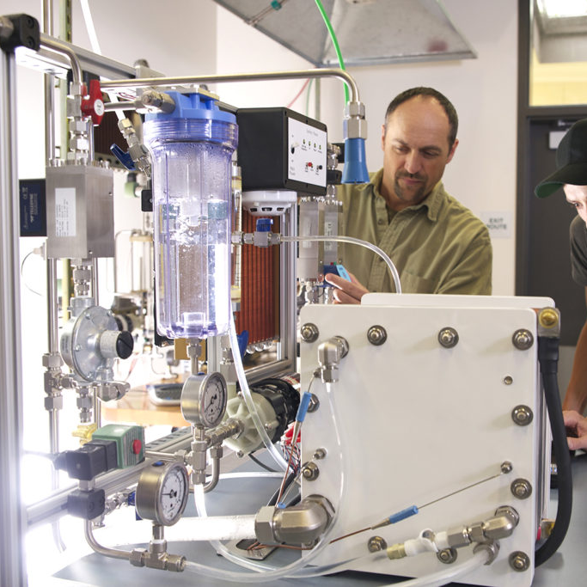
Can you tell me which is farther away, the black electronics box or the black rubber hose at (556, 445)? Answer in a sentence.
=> Of the two, the black electronics box and the black rubber hose at (556, 445), the farther is the black electronics box.
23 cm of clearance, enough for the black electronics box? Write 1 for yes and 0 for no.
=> 1
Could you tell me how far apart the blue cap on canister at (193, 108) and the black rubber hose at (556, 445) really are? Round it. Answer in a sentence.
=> The distance separating the blue cap on canister at (193, 108) and the black rubber hose at (556, 445) is roughly 62 cm.
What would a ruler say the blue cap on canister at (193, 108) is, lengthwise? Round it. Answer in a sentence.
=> The longest side of the blue cap on canister at (193, 108) is approximately 12 cm.
